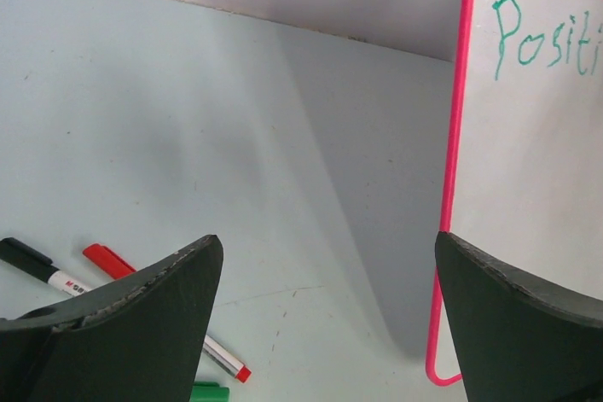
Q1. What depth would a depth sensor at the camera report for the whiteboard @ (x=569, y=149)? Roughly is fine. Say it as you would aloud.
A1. Thirty centimetres

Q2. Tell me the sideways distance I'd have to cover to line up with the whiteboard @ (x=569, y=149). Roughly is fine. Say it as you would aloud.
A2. Right by twenty centimetres

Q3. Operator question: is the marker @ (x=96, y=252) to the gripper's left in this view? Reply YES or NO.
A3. YES

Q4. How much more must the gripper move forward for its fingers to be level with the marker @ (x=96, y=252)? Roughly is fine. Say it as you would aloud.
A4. Five centimetres

